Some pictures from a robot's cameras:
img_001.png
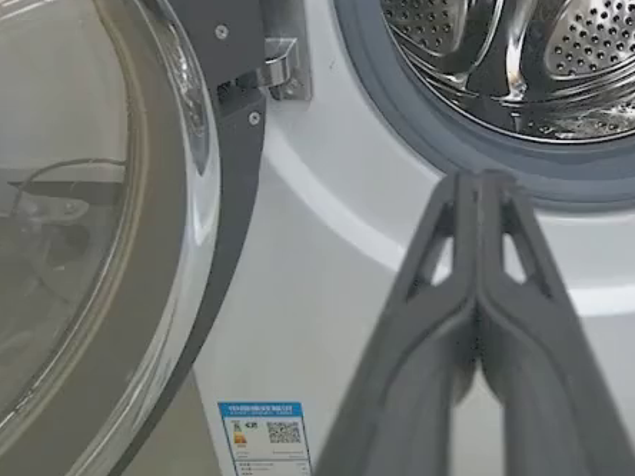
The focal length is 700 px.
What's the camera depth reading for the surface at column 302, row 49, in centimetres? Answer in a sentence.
The depth of the surface at column 302, row 49 is 44.6 centimeters.

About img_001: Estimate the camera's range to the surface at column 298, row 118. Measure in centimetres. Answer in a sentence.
Along the camera's viewing axis, the surface at column 298, row 118 is 48.0 centimeters out.

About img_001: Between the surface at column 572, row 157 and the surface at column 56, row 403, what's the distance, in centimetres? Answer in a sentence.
The distance of the surface at column 572, row 157 from the surface at column 56, row 403 is about 34.8 centimeters.

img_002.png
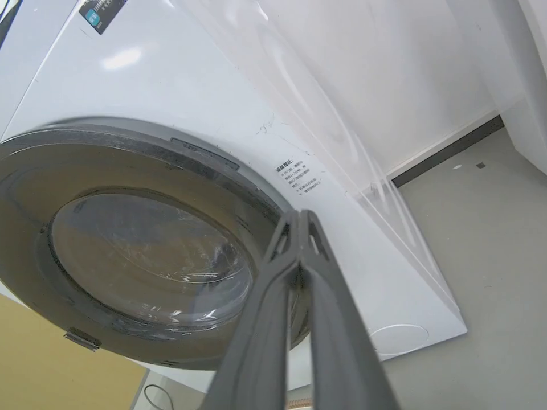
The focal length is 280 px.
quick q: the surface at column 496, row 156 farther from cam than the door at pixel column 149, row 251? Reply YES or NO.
YES

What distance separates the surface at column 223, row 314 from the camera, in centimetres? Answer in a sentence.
The surface at column 223, row 314 has a depth from the camera of 51.5 centimeters.

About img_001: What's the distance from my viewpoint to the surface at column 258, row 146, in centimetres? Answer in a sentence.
The depth of the surface at column 258, row 146 is 43.6 centimeters.

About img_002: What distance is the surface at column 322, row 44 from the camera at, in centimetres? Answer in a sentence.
In camera coordinates, the surface at column 322, row 44 has a depth of 68.4 centimeters.

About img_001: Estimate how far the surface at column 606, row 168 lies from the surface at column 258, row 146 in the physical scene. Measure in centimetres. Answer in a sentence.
The distance from the surface at column 258, row 146 to the surface at column 606, row 168 is 24.2 centimeters.

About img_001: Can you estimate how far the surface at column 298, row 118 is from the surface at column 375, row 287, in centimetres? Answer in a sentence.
The direct distance between the surface at column 375, row 287 and the surface at column 298, row 118 works out to 13.8 centimeters.

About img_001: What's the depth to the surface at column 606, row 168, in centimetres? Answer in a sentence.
The estimated depth of the surface at column 606, row 168 from the camera is 47.3 centimeters.

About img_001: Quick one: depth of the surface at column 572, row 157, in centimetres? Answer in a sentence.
The distance between the lens and the surface at column 572, row 157 is 48.7 centimeters.

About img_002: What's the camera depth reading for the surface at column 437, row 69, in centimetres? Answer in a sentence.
Measured from the camera, the surface at column 437, row 69 is 67.6 centimeters away.

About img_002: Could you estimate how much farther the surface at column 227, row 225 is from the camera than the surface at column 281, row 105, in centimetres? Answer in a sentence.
Depth-wise, the surface at column 227, row 225 exceeds the surface at column 281, row 105 by 4.3 centimeters.

